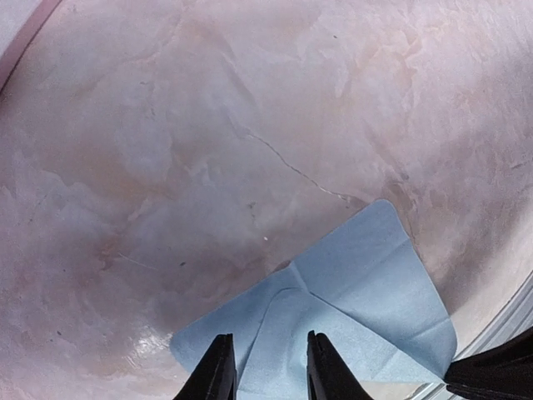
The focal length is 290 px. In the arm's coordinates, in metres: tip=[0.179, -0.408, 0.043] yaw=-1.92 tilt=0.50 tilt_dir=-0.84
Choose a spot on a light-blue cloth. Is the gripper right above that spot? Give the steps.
Light-blue cloth: pixel (360, 287)
Where the gripper would land: (250, 309)
Gap right in the image ≈ 0.056 m
Gap up in the image ≈ 0.003 m
Image right, in the arm's axes = (cos(yaw), sin(yaw)) = (cos(-1.92), sin(-1.92)) = (-0.342, -0.940)
Image up, in the arm's axes = (-sin(yaw), cos(yaw)) = (0.940, -0.342)
Move = gap right · image right + gap up · image up = 0.056 · (-0.342, -0.940) + 0.003 · (0.940, -0.342) = (-0.016, -0.054) m
Target = tip + move = (0.179, -0.408) + (-0.016, -0.054) = (0.163, -0.462) m
Length of the move = √((-0.016)² + (-0.054)²) = 0.056 m
Lined up (within 0.02 m)? 0.056 ≥ 0.02, so no
